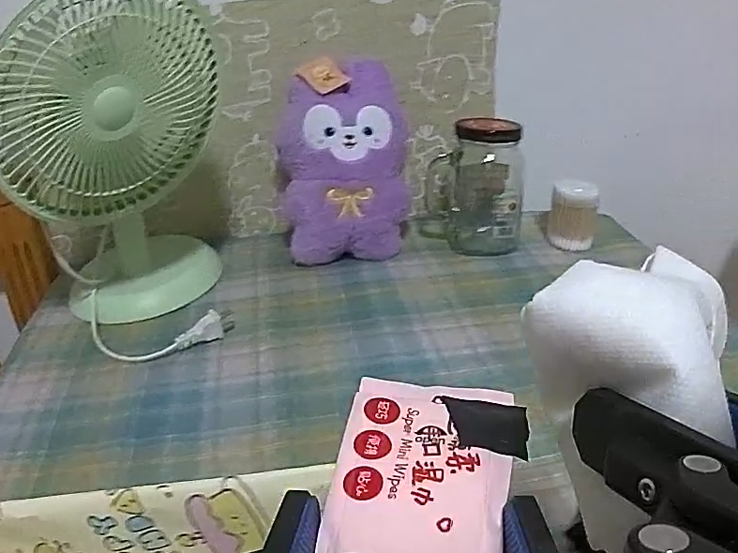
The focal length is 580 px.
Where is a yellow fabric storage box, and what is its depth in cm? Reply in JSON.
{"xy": [43, 547], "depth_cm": 20.7}
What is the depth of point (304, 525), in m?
0.110
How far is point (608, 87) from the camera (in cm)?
65.6
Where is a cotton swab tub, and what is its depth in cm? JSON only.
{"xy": [573, 215], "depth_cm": 61.4}
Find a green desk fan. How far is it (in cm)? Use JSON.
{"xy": [109, 135], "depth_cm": 37.8}
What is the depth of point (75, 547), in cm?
21.1
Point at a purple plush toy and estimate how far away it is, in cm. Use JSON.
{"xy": [343, 163], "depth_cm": 55.4}
